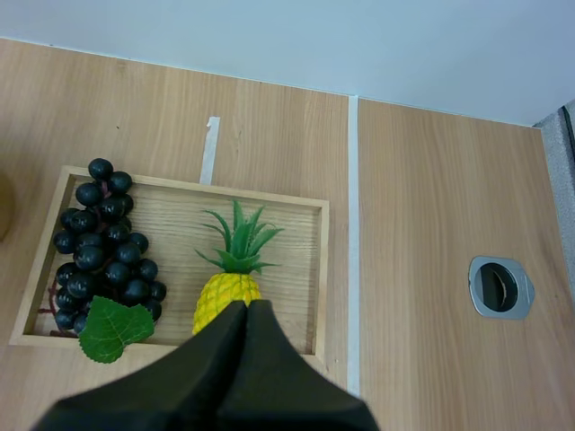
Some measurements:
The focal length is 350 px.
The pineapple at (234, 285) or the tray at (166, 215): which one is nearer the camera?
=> the pineapple
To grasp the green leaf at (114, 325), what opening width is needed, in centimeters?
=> 4.8 centimeters
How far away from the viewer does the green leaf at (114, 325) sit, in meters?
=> 0.273 meters
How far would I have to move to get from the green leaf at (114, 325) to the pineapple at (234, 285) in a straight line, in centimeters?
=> 9.9 centimeters
